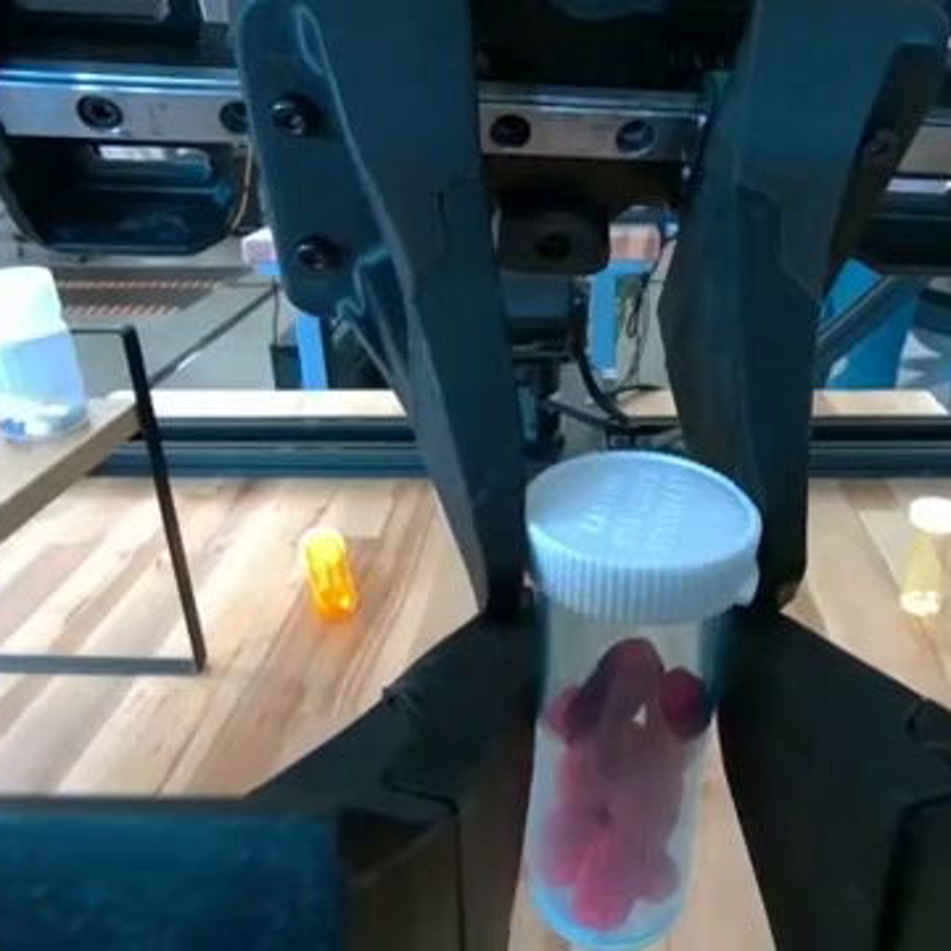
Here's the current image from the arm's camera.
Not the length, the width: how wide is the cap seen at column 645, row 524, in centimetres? 2.5 centimetres
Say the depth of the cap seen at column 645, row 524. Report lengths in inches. 3.8 inches
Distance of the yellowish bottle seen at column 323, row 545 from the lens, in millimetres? 509 millimetres
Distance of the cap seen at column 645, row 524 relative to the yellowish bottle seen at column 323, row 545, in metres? 0.440 metres
